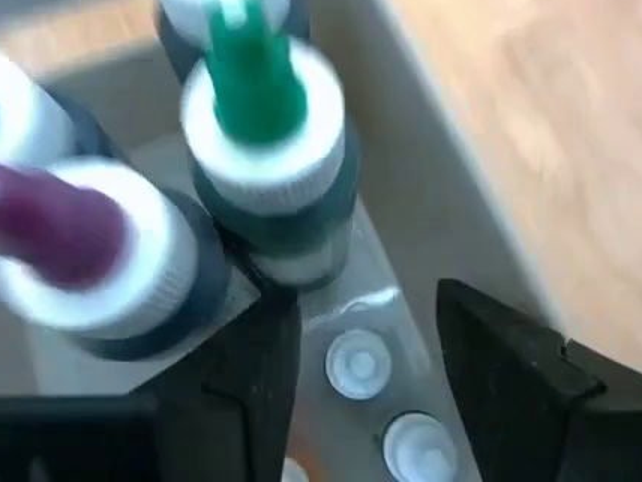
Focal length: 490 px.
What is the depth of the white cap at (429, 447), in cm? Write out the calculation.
Physical size: about 2.2 cm
Endpoints: (383, 447), (455, 447)
Apparent size = 455 - 383 = 72 px
Depth = focal length * physical size / apparent size = 490 * 2.2 / 72 = 15.0 cm
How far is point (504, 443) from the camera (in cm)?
7.4
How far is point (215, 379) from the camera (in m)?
0.063
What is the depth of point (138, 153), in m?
0.184
